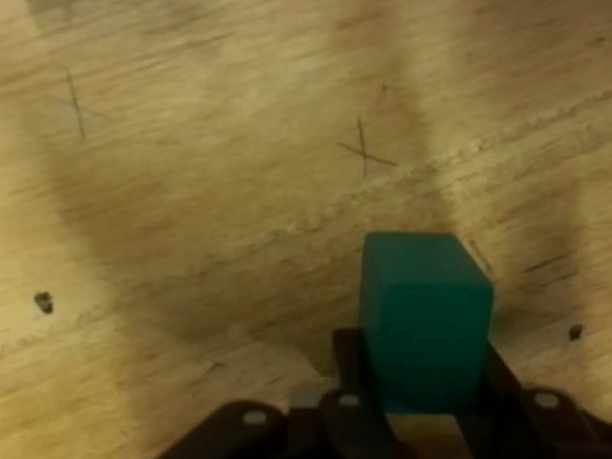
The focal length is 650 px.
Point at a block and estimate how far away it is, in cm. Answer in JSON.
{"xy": [427, 341], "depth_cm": 14.0}
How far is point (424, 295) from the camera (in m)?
0.137
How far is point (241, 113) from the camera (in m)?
0.153
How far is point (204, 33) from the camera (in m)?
0.146
